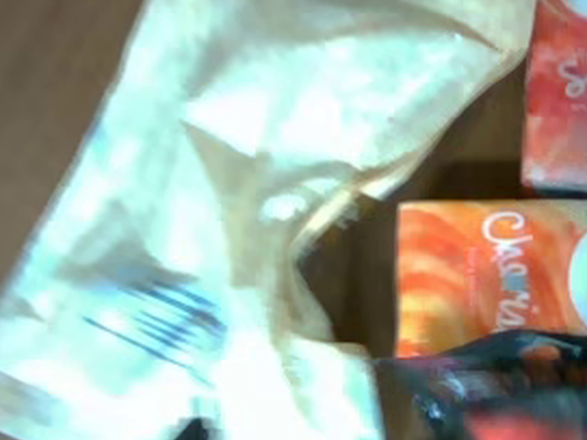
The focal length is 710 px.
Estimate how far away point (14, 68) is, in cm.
28.7
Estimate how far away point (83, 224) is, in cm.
25.6
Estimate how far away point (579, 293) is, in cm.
19.9
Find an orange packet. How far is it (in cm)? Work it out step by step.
Position in the image: (510, 263)
Opposite edges: (526, 203), (528, 328)
Span in the image = sqrt((528 - 526)^2 + (328 - 203)^2) = 125 px
Real span: about 3.7 cm
Distance = focal length * real span / span in the image = 710 * 3.7 / 125 = 21.0 cm
